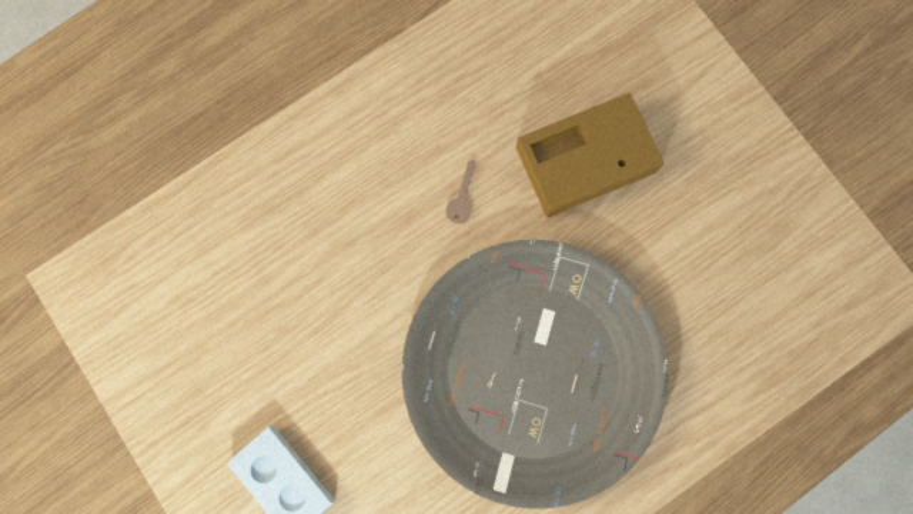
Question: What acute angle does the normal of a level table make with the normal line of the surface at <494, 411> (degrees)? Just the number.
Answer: 0

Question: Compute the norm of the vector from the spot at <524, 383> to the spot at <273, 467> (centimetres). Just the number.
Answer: 19.7

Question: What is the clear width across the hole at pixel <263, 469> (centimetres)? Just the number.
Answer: 2.0

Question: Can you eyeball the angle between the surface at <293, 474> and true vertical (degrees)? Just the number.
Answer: 90

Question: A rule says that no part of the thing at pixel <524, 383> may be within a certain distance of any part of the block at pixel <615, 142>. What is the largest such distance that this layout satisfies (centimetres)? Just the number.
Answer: 2.1

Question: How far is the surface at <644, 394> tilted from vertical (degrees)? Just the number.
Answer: 67

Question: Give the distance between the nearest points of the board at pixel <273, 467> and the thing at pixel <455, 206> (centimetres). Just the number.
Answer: 20.7

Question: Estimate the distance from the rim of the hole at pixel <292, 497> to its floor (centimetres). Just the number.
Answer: 0.4

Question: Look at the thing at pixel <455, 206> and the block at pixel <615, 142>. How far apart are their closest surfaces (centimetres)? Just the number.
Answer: 3.5

